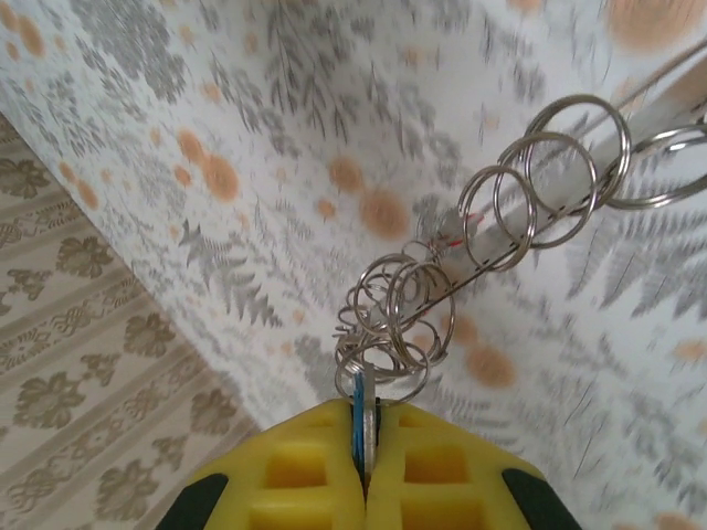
please estimate depth for the spot at pixel (59,502)
A rough figure will do. Tell me briefly.

Roughly 47 centimetres.

Looking at this photo, would you say the spot at pixel (551,198) is nearer to the camera than the spot at pixel (35,211)? Answer yes or no.

yes

Find which of the spot at pixel (162,496) and the spot at pixel (586,219) lies farther from the camera. Tell me briefly.

I'd go with the spot at pixel (162,496).

Depth reading at the spot at pixel (40,491)? A rough figure will do. Tell me briefly.

Maybe 47 centimetres.

